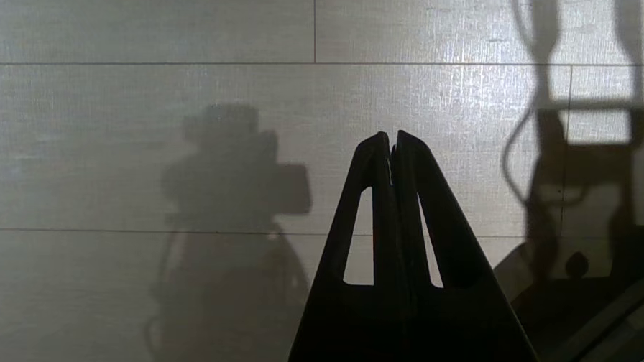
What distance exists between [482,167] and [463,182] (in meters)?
0.026

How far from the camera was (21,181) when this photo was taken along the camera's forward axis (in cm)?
57.3

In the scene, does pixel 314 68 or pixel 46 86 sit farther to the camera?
pixel 46 86

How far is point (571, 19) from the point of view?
47.8 cm

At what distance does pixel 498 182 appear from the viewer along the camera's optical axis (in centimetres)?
51.7

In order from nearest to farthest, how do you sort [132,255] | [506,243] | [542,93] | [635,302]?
[635,302] → [542,93] → [506,243] → [132,255]

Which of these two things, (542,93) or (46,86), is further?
(46,86)

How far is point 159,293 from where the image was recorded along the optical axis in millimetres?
579

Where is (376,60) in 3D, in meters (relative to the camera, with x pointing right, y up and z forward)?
(0.061, 0.133, 0.507)

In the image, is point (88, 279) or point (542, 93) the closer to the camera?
point (542, 93)

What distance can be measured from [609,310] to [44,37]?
2.070ft

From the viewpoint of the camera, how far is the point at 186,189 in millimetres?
552

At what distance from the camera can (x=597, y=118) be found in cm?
49.4

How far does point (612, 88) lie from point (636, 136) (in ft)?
0.199

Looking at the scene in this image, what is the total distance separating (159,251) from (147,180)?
86 millimetres

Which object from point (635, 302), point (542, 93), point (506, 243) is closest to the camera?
point (635, 302)

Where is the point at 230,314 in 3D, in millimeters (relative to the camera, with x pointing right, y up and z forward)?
(-109, -159, 574)

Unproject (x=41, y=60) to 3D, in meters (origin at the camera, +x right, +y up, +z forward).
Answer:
(-0.319, 0.138, 0.544)

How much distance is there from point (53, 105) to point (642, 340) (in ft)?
2.020

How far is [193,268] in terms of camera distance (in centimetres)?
56.8

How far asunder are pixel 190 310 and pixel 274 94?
28.0 cm

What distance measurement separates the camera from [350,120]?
521mm

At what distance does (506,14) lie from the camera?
1.588ft
